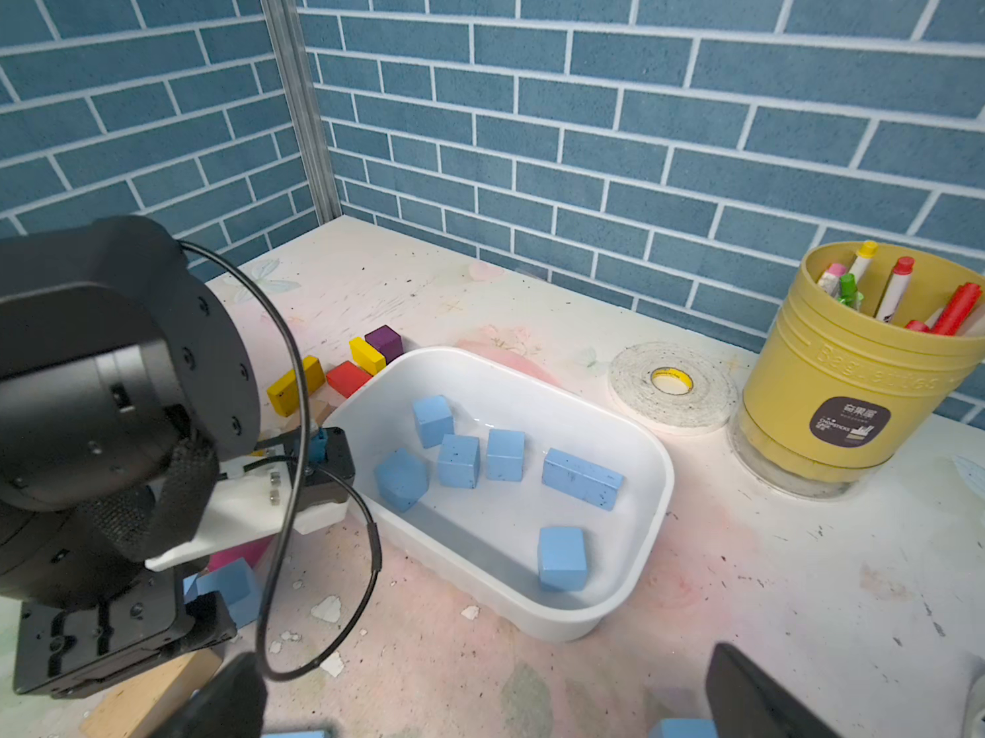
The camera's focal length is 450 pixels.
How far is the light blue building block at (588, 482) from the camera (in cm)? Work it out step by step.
Actual size ≈ 6.1 cm
Edge pixels: (544, 464), (617, 494)
Size in pixels = sqrt((617 - 544)^2 + (494 - 464)^2) = 79 px
Depth = focal length * actual size / size in pixels = 450 * 6.1 / 79 = 34.7 cm
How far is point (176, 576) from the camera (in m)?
0.20
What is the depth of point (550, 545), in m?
0.31
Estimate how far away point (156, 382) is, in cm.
13.2
